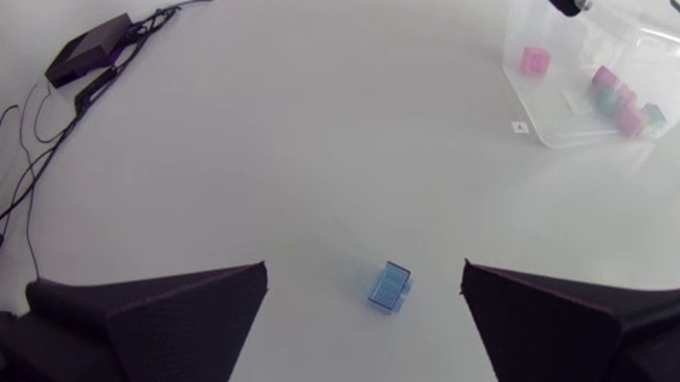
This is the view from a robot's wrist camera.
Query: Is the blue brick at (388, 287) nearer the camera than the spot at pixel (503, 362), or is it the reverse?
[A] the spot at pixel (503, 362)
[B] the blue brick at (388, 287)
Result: A
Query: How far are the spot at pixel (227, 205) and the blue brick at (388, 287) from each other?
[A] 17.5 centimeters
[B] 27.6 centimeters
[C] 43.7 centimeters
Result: A
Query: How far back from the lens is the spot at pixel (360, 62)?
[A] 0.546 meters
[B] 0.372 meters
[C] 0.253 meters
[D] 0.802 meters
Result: B
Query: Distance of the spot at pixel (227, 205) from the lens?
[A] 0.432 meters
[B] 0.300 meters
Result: B
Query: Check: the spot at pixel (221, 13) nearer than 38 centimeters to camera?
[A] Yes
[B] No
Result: B
